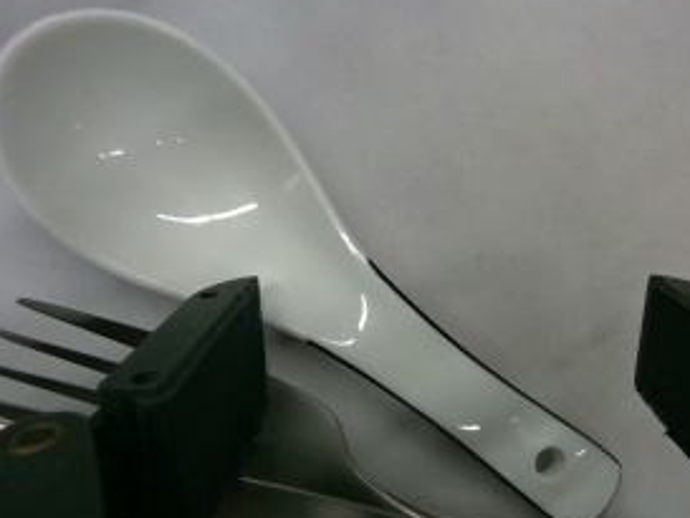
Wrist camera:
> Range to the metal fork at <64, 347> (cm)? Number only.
11.1
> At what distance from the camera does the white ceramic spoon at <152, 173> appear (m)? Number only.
0.105
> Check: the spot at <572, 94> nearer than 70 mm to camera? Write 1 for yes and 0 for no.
0
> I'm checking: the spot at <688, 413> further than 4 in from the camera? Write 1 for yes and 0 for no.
0
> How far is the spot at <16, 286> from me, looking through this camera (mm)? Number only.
112
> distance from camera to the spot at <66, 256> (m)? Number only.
0.113
